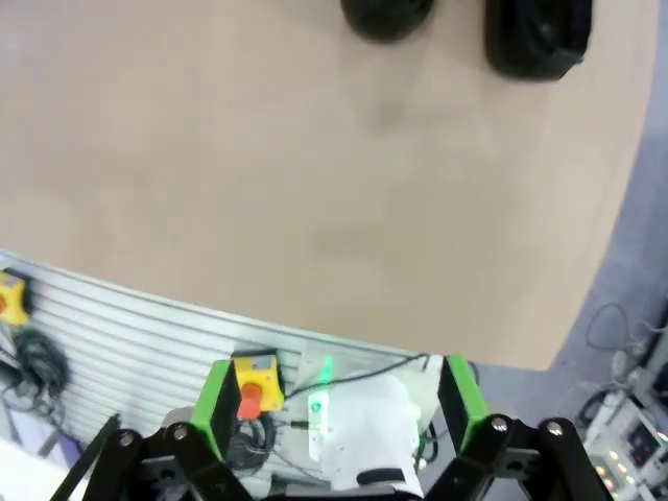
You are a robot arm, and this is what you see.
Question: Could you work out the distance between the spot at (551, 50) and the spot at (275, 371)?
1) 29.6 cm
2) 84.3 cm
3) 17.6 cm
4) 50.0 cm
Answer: 4

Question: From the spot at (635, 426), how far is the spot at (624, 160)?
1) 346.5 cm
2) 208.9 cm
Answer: 2

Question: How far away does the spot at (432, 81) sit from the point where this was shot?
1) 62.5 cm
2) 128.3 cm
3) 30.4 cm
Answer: 3

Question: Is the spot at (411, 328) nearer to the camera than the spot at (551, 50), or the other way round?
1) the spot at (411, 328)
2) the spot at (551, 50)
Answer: 2

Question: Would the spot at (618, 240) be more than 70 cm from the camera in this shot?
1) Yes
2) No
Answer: 1

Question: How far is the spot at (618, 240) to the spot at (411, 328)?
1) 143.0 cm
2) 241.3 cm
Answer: 1

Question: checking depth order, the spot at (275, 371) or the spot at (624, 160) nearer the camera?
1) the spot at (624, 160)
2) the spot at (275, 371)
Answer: 1

